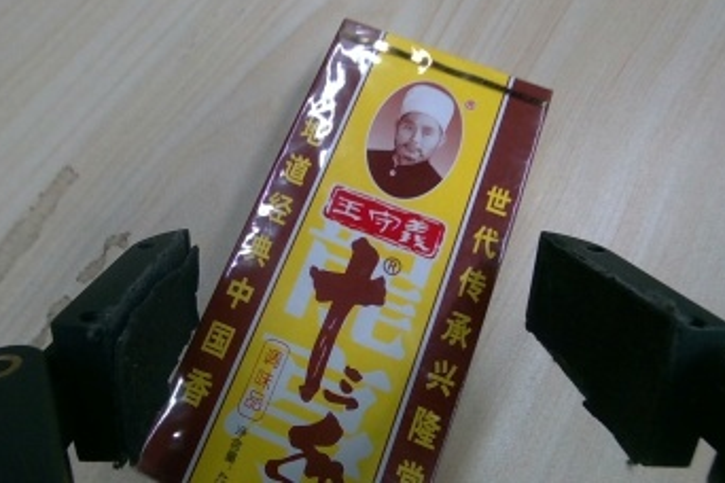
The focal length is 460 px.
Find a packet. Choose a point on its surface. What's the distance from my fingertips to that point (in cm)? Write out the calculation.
Where the fingertips would meet: pixel (361, 259), depth ≈ 11.4 cm
Packet: pixel (316, 380), depth ≈ 10.4 cm
Forward = object depth - fingertip depth = 10.4 - 11.4 = -1.0 cm
Right of the fingertips ≈ -1.1 cm
Down from the fingertips ≈ 2.7 cm
Total distance = √(forward² + right² + down²) = √((-1.0)² + (-1.1)² + 2.7²) = 3.1 cm
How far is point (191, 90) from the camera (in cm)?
14.7
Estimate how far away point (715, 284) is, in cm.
13.1
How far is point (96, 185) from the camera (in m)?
0.14
